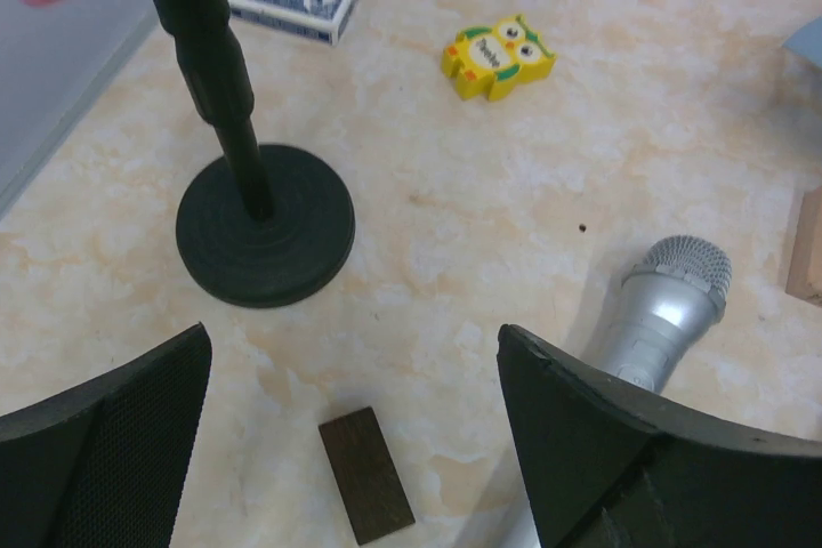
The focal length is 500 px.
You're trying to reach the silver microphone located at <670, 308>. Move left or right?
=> Right.
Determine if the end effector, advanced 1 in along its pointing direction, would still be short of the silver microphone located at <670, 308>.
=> Yep.
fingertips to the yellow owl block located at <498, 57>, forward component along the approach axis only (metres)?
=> 0.251 m.
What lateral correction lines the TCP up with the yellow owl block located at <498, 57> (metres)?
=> Right by 0.099 m.
